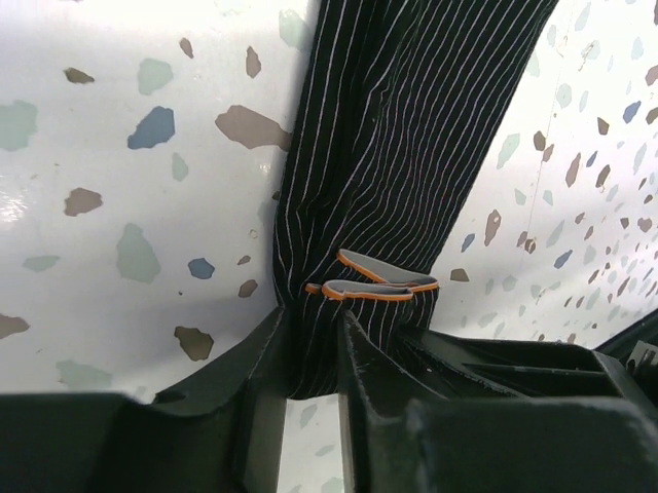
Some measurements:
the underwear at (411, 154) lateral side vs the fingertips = right
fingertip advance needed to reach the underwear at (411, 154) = 6 centimeters
